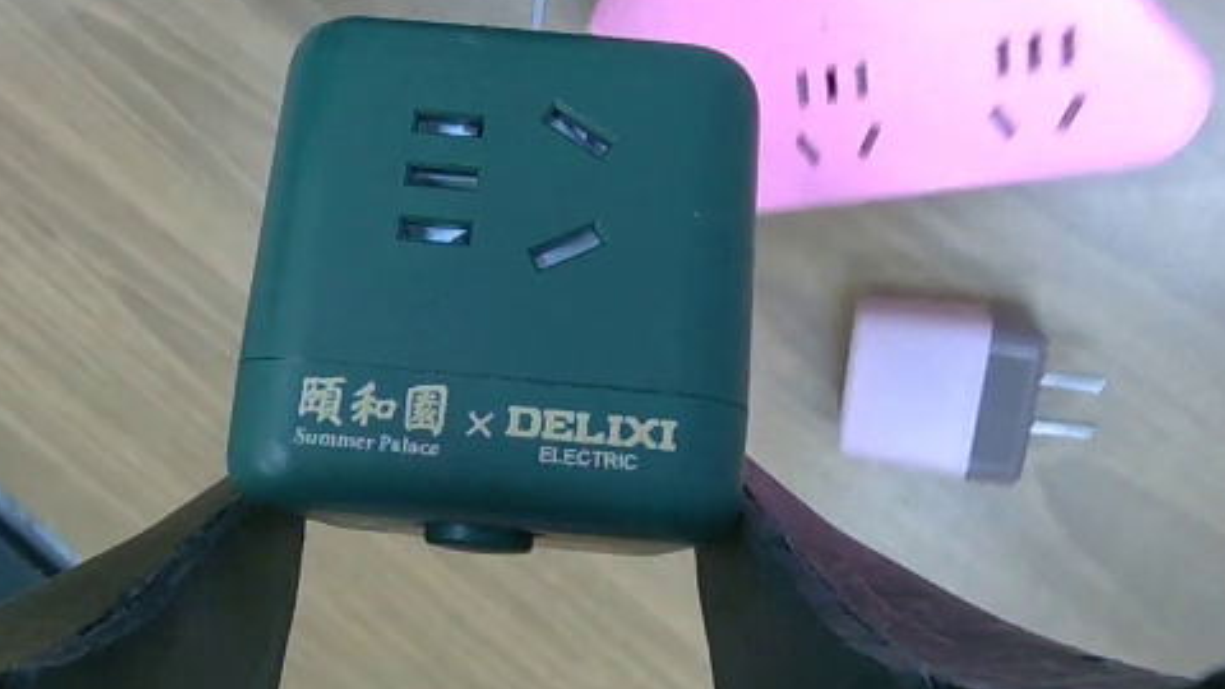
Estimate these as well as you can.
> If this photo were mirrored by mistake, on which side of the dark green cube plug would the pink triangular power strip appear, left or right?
left
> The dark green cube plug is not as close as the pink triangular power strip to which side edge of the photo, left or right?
right
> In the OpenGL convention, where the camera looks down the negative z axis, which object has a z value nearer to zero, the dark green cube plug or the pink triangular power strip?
the dark green cube plug
